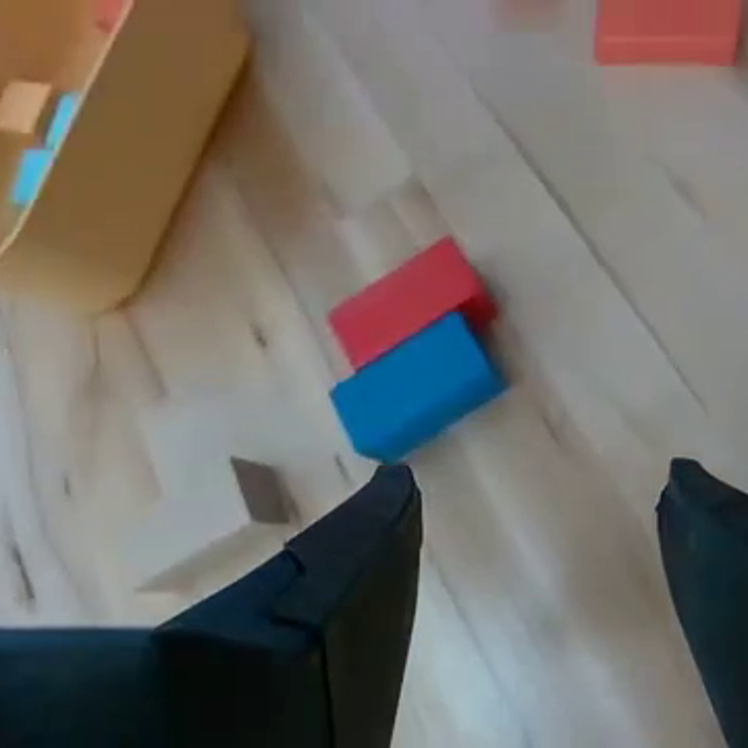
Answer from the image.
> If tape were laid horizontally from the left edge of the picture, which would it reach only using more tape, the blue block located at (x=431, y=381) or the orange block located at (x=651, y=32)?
the orange block
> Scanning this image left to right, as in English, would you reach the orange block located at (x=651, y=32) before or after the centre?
after
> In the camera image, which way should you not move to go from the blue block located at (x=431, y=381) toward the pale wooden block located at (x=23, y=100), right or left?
right
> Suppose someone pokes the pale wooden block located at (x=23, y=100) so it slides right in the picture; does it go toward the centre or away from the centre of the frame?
toward the centre
